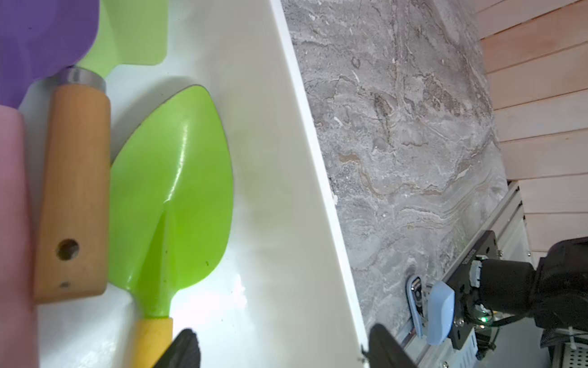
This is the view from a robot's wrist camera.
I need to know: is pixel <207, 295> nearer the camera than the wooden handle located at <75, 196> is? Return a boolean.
False
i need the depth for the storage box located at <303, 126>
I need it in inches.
It's roughly 5.4 inches from the lens.
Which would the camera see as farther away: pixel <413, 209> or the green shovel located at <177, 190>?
Pixel <413, 209> is farther.
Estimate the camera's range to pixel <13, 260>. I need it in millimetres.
The camera is 102 millimetres from pixel <13, 260>.
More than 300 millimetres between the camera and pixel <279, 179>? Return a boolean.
False
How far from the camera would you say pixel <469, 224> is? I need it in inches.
Its depth is about 17.8 inches.
